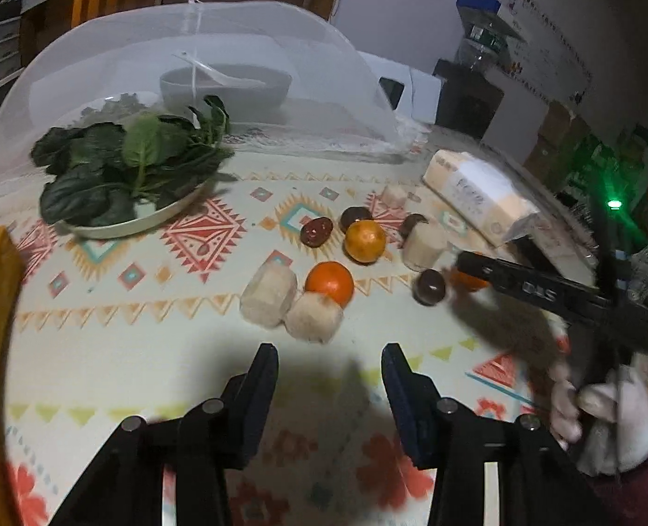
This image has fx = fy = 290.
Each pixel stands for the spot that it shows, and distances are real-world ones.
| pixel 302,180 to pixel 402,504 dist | 302 mm. |
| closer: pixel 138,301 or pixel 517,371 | Pixel 138,301. |
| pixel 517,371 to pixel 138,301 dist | 301 mm. |
